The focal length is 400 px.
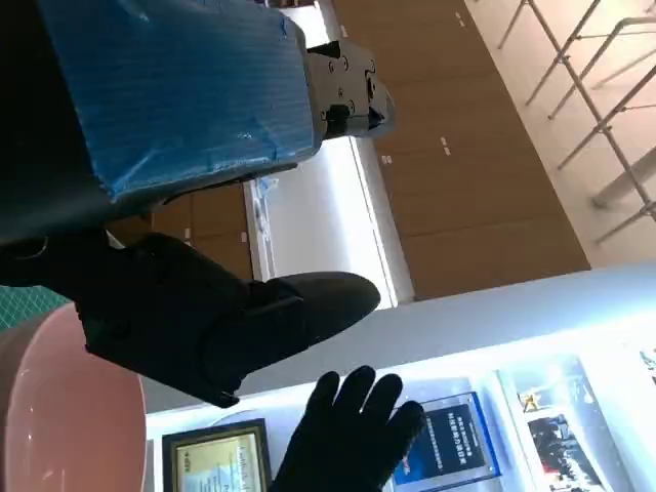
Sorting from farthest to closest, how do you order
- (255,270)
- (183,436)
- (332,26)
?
(332,26), (255,270), (183,436)

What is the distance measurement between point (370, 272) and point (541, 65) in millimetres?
2088

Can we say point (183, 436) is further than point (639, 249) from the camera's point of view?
No

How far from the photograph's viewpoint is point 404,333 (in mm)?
1040

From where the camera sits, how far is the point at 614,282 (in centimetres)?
110.2

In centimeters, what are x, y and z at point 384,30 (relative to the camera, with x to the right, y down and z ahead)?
(37.5, -140.4, 256.8)

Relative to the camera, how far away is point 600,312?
1060 millimetres

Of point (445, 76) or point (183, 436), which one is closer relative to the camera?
point (183, 436)

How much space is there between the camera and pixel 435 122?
7.330 ft

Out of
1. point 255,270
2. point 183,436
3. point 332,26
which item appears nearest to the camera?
point 183,436

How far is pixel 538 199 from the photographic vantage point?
2.009m

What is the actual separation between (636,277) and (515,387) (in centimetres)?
46.5

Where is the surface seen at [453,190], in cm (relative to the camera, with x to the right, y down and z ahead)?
(64.4, -29.7, 203.9)

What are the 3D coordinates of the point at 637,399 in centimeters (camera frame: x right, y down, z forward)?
(76.5, 37.1, 98.1)

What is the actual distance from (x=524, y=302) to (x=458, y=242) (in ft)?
2.811

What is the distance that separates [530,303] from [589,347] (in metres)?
0.235

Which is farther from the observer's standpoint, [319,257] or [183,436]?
[319,257]

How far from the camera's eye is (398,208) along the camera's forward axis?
6.563ft

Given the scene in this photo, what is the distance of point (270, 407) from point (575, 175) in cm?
233.0

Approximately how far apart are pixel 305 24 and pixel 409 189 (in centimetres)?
175.4

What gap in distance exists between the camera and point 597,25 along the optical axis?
2800 mm

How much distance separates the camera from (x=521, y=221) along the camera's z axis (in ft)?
6.401

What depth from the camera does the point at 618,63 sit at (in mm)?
2660
